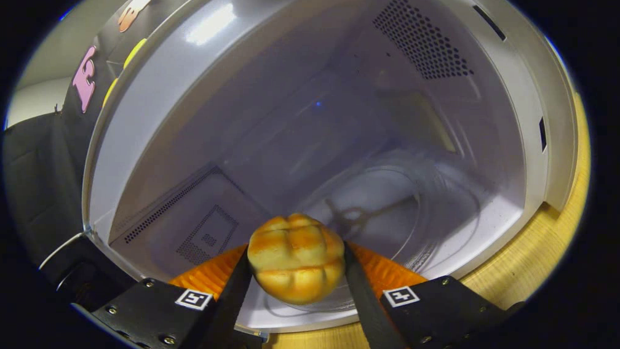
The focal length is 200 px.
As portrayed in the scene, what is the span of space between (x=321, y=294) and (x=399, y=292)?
0.174ft

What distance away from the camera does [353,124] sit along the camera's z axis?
294 mm

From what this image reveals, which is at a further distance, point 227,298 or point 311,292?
point 311,292

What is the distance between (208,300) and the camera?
6.3 centimetres

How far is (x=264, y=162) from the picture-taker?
0.312 m

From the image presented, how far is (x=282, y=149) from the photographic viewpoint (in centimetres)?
30.7

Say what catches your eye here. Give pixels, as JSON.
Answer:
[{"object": "open white microwave", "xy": [520, 92]}, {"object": "clear glass turntable", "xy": [409, 215]}, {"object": "round golden-brown scored bun", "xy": [296, 257]}, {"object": "pale wooden table", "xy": [538, 252]}]

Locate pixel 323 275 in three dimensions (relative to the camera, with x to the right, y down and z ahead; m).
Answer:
(0.009, 0.068, 0.105)

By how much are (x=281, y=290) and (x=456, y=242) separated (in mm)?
126

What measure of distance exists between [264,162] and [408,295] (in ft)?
0.938

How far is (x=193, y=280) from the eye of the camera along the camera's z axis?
0.266 ft

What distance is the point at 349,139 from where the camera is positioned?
30.4 cm

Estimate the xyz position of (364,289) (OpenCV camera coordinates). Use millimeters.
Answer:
(28, 67, 84)

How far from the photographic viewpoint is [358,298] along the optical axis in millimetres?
87

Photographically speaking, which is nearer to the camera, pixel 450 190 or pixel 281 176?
pixel 450 190

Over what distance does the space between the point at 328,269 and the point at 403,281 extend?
0.148 ft

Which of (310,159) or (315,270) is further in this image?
(310,159)

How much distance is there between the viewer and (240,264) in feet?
0.362
